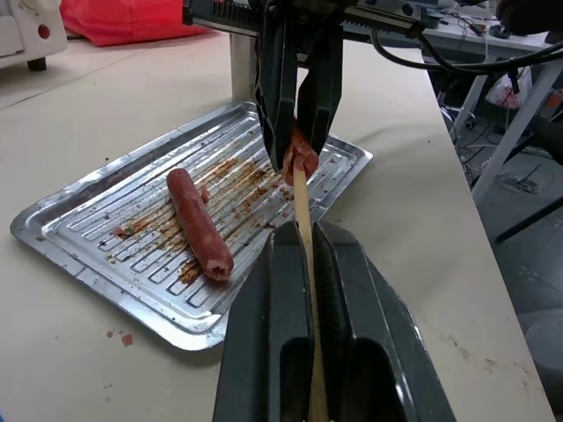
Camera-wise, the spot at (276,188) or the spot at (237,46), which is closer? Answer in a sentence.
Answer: It's the spot at (276,188).
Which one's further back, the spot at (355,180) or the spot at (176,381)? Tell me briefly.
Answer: Farther: the spot at (355,180)
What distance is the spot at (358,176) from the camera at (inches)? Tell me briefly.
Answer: 11.1 in, roughly.
